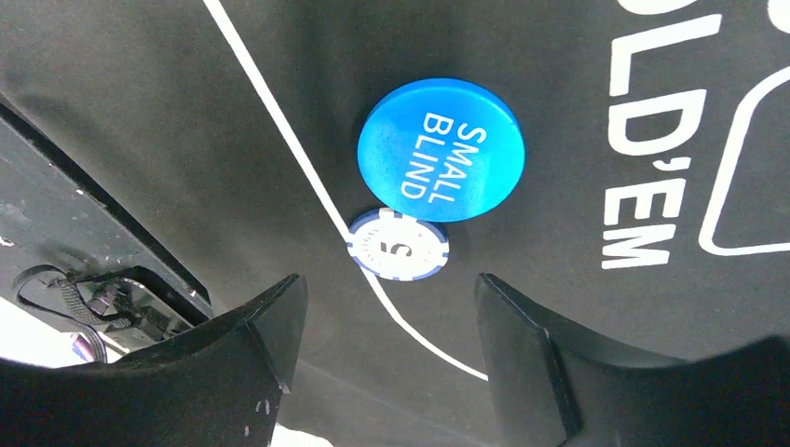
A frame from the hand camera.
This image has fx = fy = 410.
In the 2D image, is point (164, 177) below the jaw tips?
no

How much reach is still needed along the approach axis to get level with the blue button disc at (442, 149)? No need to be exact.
13 millimetres

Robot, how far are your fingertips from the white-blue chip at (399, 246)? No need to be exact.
15 millimetres

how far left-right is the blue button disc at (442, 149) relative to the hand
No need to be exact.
right by 16 millimetres

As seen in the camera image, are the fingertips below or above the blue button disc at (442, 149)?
below

